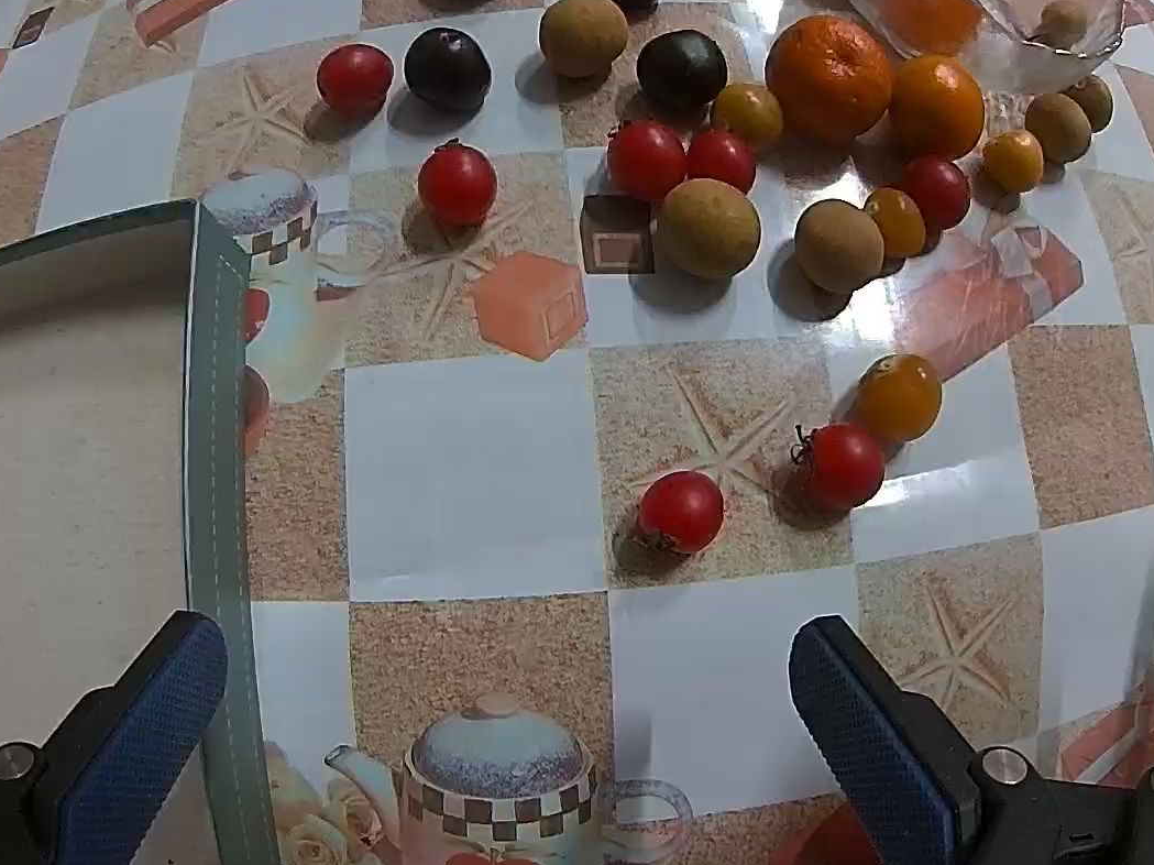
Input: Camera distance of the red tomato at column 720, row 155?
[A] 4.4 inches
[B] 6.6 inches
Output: [B]
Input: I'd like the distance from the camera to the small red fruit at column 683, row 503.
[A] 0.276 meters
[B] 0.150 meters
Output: [B]
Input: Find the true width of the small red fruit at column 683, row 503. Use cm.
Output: 2.0 centimeters
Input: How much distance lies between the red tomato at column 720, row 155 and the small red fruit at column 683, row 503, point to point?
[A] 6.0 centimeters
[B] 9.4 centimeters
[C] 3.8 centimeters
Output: [B]
